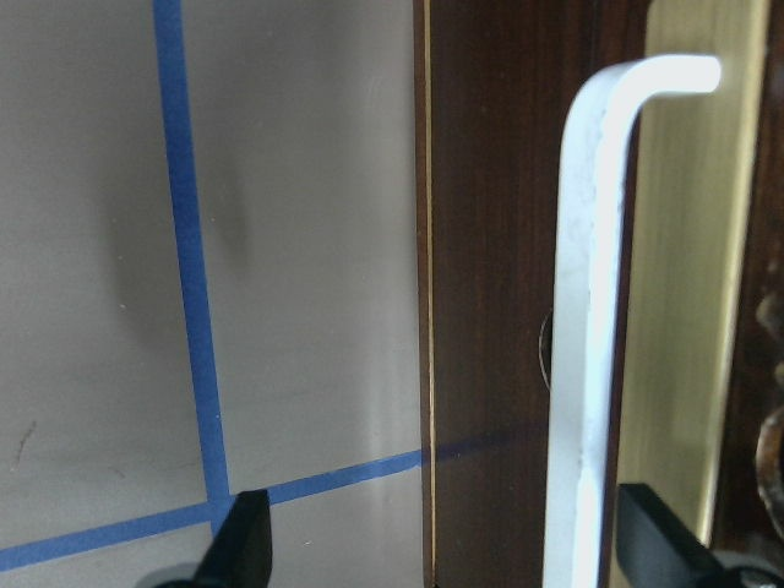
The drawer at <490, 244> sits 103 millimeters from the gripper's fingertips.
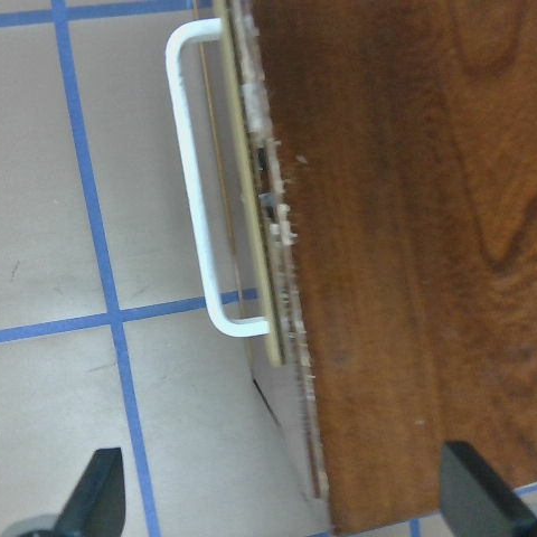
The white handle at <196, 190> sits 167 millimeters from the gripper's fingertips.
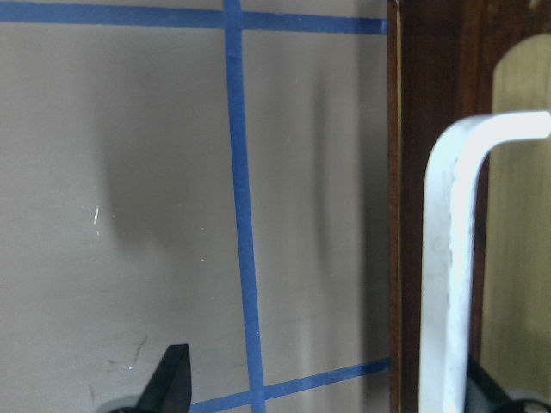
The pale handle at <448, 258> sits 65 millimeters from the gripper's fingertips.
